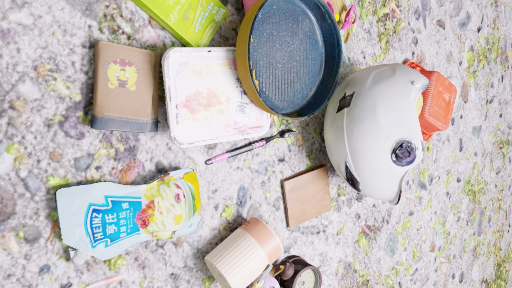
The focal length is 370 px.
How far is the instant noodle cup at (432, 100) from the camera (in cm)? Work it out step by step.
Edges: (411, 59), (430, 139)
Real size ~ 20.1 cm
Size in pixels = sqrt((430 - 411)**2 + (139 - 59)**2) = 82 px
Distance from the camera = focal length * real size / size in pixels = 370 * 20.1 / 82 = 90.7 cm
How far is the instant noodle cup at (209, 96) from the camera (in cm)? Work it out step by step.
Edges: (166, 113), (269, 113)
Real size ~ 15.6 cm
Size in pixels = 269 - 166 = 103 px
Distance from the camera = focal length * real size / size in pixels = 370 * 15.6 / 103 = 56.0 cm
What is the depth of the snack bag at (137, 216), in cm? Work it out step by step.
Edges: (60, 227), (201, 205)
Real size ~ 20.0 cm
Size in pixels = sqrt((201 - 60)**2 + (227 - 205)**2) = 143 px
Distance from the camera = focal length * real size / size in pixels = 370 * 20.0 / 143 = 51.7 cm
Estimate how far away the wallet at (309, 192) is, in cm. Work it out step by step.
Edges: (325, 164), (289, 227)
Real size ~ 14.4 cm
Size in pixels = sqrt((325 - 289)**2 + (227 - 164)**2) = 73 px
Distance from the camera = focal length * real size / size in pixels = 370 * 14.4 / 73 = 73.0 cm
